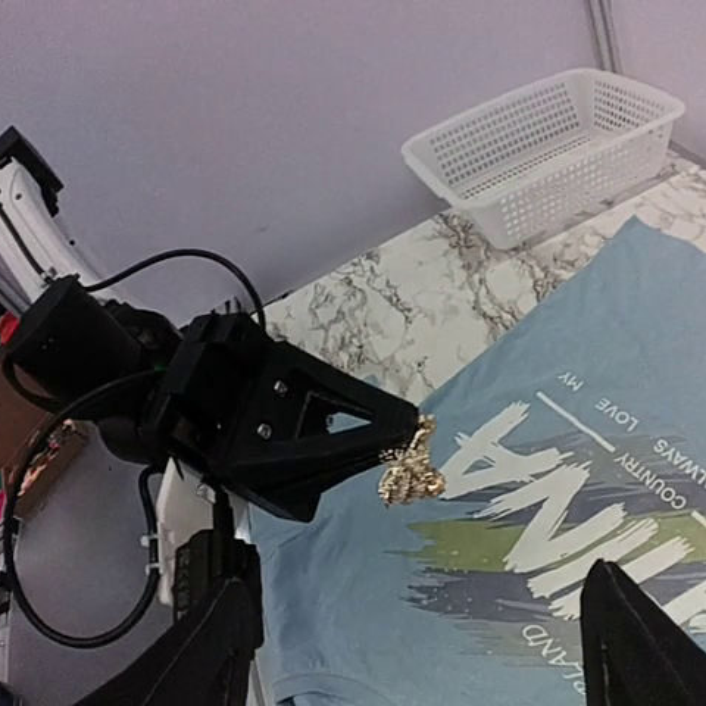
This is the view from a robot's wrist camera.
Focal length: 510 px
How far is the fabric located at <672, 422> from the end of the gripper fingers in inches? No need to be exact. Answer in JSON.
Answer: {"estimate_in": 15}
